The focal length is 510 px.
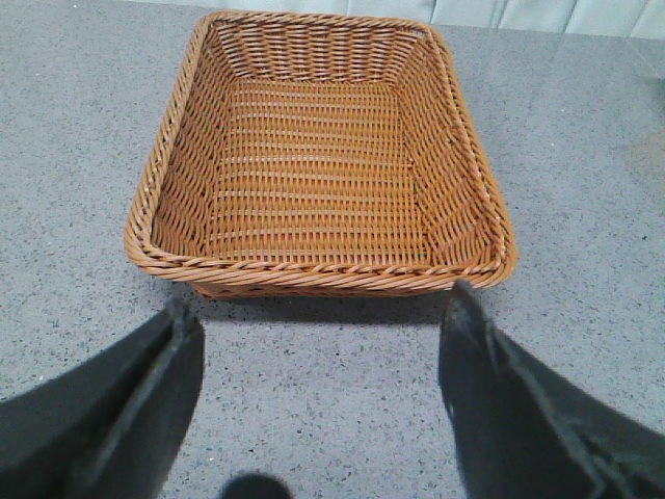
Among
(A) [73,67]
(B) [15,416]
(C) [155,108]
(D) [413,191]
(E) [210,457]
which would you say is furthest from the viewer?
(A) [73,67]

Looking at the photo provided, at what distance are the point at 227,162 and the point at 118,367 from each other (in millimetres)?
375

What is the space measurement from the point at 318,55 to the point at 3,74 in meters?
0.328

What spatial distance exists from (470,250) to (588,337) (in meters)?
0.105

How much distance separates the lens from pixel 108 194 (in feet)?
1.383

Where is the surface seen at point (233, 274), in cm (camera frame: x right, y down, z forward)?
(-5.7, 2.8, 28.9)

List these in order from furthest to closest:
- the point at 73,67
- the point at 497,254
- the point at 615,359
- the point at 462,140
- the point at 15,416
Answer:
the point at 73,67
the point at 462,140
the point at 615,359
the point at 497,254
the point at 15,416

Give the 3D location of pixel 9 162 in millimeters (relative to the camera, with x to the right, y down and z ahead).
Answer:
(-277, -55, 440)

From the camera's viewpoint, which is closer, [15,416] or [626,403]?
[15,416]

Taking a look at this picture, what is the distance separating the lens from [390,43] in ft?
1.757

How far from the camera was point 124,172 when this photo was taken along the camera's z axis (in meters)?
0.442

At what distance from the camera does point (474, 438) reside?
0.321 feet

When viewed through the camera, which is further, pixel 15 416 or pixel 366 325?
pixel 366 325

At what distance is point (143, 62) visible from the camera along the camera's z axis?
1.869ft

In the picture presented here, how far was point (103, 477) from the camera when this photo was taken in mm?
72

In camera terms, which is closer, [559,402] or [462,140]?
[559,402]

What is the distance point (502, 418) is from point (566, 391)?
1.3cm

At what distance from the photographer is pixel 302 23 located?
520 mm

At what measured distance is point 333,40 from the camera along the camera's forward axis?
53.1 centimetres

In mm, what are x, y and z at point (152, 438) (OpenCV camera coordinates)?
(-30, 36, 86)

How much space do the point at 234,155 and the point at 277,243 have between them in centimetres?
11.3

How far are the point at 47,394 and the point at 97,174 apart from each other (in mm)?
406

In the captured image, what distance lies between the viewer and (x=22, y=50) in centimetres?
56.9
